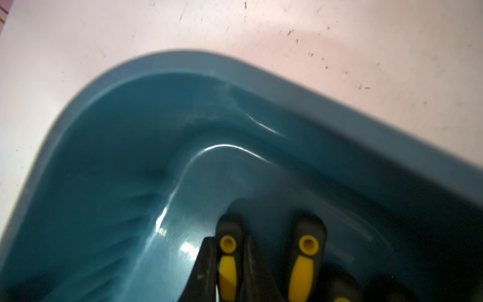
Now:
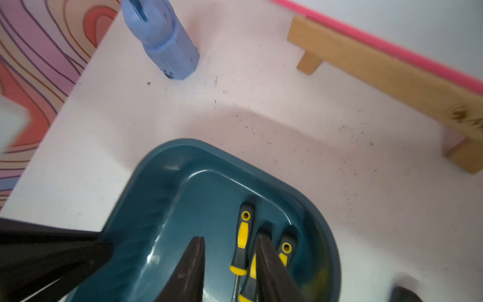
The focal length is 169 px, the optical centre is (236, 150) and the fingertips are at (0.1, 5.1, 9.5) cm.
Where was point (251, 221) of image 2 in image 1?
[319, 257]
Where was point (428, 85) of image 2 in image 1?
out of view
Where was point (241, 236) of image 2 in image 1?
[296, 283]
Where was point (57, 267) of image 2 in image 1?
out of view
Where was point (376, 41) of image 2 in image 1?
out of view
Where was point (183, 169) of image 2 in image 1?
[179, 141]
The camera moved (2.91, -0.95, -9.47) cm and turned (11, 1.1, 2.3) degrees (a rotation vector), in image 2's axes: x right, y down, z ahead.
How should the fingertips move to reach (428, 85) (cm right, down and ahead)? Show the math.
In image 1: out of view, so can't triangulate
Depth ~ 11.3 cm
Right of the camera ~ 12.9 cm
Down from the camera ~ -4.1 cm
Offset = (right, down, depth) - fingertips = (12.9, -4.1, 11.3) - (0.1, 5.1, 9.5) = (12.8, -9.2, 1.8) cm
Is that point where the fingertips would close? no
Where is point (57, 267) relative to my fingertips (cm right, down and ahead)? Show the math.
In image 1: out of view, so can't triangulate
Depth ~ 11.8 cm
Right of the camera ~ -12.5 cm
Down from the camera ~ 7.6 cm
Offset = (right, down, depth) - fingertips = (-12.5, 7.6, 11.8) - (0.1, 5.1, 9.5) = (-12.6, 2.5, 2.3) cm
Is that point where the fingertips would close? no
